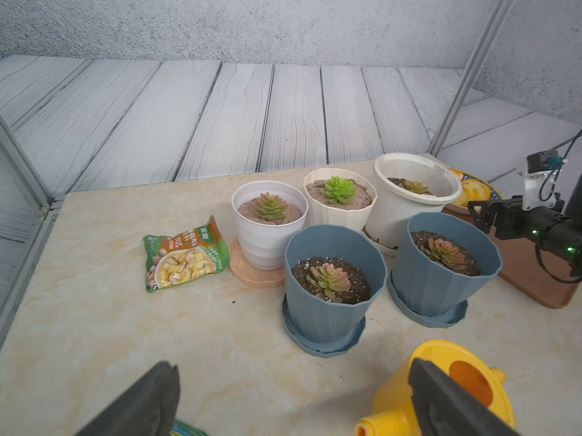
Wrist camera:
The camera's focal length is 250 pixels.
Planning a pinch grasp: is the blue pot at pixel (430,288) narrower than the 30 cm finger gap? Yes
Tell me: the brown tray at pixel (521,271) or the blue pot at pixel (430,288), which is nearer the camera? The blue pot
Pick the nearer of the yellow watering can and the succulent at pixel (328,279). The yellow watering can
